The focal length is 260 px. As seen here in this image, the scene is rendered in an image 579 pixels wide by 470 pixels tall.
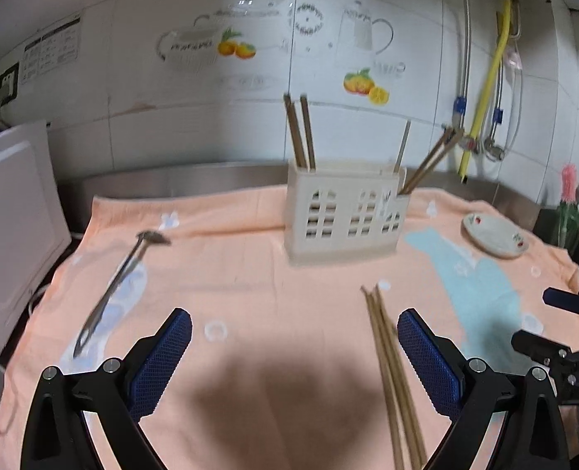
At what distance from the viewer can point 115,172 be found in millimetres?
379

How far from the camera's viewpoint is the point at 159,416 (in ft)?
0.522

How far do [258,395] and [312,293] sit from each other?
0.506 feet

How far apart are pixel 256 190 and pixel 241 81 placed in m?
0.194

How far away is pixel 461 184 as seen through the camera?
1.744 feet

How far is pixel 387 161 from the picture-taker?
494 millimetres

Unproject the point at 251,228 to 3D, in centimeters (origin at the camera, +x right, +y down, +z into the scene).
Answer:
(-6.6, -1.1, 43.8)

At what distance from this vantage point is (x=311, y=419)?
6.95 inches

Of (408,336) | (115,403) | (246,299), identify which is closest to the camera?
(115,403)

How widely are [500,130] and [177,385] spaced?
0.877m

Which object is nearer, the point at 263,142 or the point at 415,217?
the point at 263,142

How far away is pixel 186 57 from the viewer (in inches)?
12.77

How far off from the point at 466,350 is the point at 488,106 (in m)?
0.557

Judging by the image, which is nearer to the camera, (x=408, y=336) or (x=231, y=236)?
(x=408, y=336)

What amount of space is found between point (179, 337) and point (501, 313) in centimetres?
42.4

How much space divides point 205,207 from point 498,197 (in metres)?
0.780

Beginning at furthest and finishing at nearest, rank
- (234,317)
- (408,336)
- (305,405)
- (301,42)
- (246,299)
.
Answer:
(301,42) → (246,299) → (234,317) → (305,405) → (408,336)

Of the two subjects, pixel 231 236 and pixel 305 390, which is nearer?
pixel 305 390

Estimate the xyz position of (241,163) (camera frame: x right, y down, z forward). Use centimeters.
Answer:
(-8.3, -12.3, 42.3)

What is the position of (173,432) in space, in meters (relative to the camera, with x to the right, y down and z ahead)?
(-0.098, 0.164, 0.150)

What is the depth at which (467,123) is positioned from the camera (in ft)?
1.548

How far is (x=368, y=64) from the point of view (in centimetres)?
38.4

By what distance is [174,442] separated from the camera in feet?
0.463
